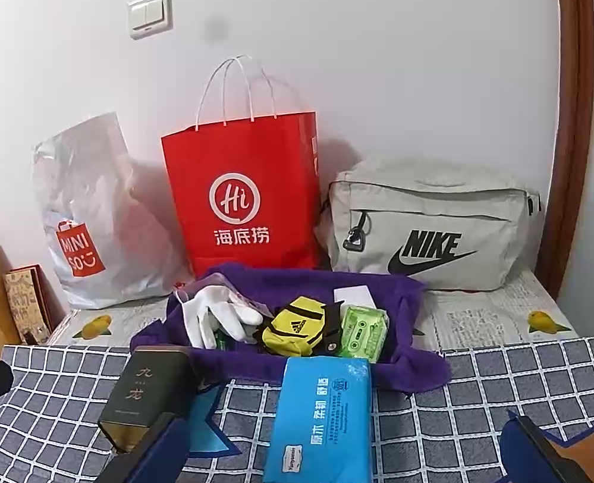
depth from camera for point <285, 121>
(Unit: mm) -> 520 millimetres.
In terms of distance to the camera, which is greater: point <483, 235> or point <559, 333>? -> Point <483, 235>.
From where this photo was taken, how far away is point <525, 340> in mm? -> 422 millimetres.
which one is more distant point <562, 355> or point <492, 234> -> Point <492, 234>.
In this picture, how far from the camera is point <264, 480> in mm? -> 247 millimetres.
